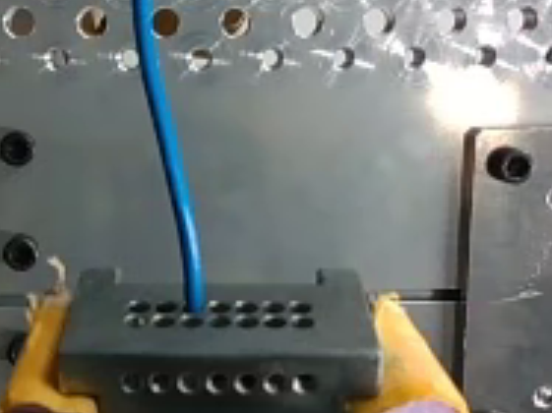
what depth is point (42, 154) at
Measure in mm. Answer in a sentence.
Answer: The estimated depth of point (42, 154) from the camera is 248 millimeters.
Depth reading at point (509, 66) (mm)? Answer in a sentence.
Answer: Point (509, 66) sits 259 millimeters from the camera.
Measured from the camera, is point (78, 95) farther than the grey connector at (219, 328)? Write 1 for yes and 0 for no.
Answer: 1
Less than 200 millimeters between the lens and point (267, 166)? Write 1 for yes and 0 for no.
Answer: 0
So how far away from us is point (16, 119) in this picture (mm)? Answer in a sentence.
Answer: Relative to the camera, point (16, 119) sits at a depth of 245 millimeters.
How far back from the lens is point (399, 104) (mm)? Answer in a sentence.
Answer: Point (399, 104) is at a depth of 257 millimeters.
How far does point (500, 122) lie from the point of view of this shot (mm)? Answer in a sentence.
Answer: The camera depth at point (500, 122) is 262 millimeters.
